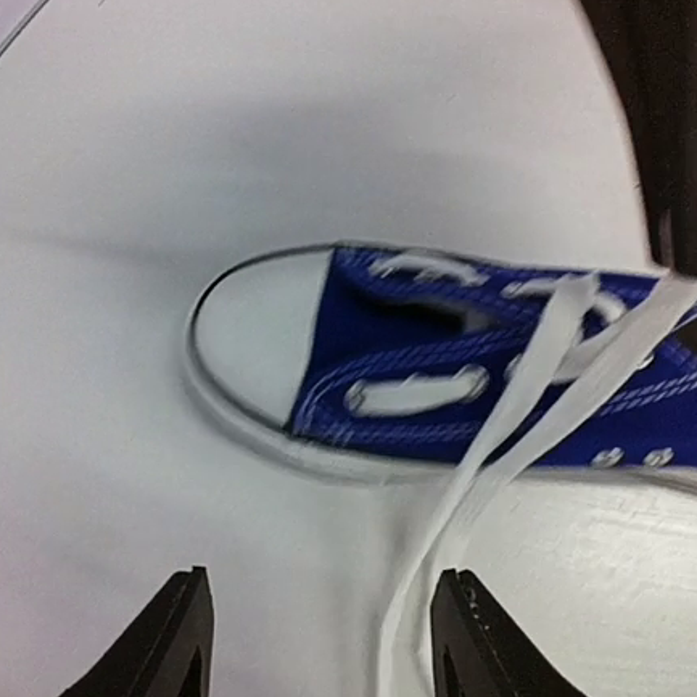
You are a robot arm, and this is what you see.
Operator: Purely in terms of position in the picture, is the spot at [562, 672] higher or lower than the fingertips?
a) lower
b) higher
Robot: a
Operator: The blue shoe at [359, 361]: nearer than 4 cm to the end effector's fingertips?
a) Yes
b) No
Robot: b
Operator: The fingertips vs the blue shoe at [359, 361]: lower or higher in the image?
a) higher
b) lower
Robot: b
